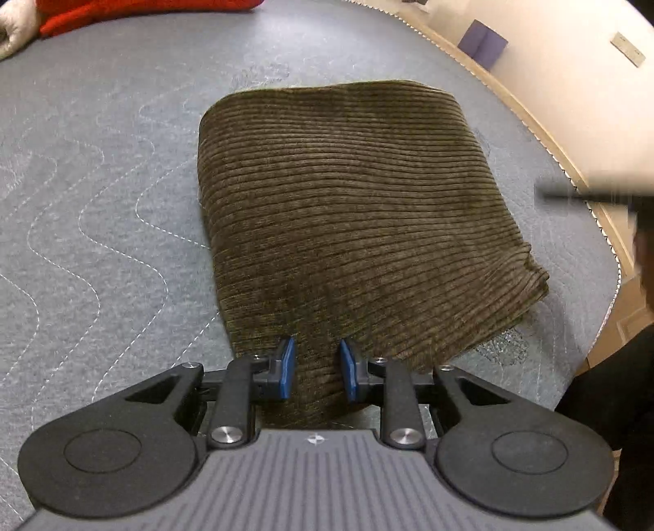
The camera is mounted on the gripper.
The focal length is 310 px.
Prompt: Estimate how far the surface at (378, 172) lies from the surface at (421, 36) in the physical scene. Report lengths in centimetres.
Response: Straight line: 124.1 cm.

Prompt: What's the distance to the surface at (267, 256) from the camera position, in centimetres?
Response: Somewhere near 15.6 cm.

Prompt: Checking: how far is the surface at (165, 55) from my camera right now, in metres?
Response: About 0.329 m.

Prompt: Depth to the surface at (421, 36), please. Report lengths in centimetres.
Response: Close to 95.2 cm.

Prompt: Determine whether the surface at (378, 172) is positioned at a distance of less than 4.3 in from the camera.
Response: no

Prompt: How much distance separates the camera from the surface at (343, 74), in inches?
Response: The depth is 17.1 in.

